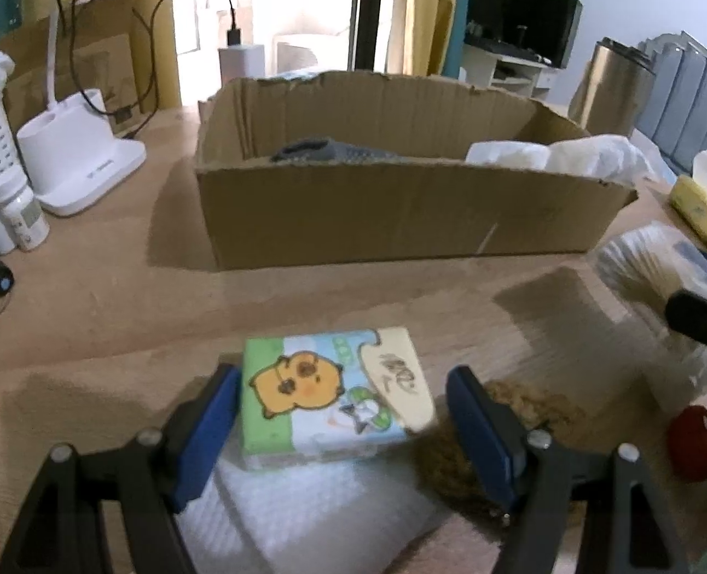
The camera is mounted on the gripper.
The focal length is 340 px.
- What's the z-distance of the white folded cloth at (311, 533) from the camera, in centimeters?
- about 9.0cm
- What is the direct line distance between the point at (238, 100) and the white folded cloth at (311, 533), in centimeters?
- about 24.4cm
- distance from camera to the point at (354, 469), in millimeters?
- about 105mm
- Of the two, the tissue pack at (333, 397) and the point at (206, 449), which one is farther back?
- the tissue pack at (333, 397)
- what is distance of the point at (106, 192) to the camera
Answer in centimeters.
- about 20.9cm
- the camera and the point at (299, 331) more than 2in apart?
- yes
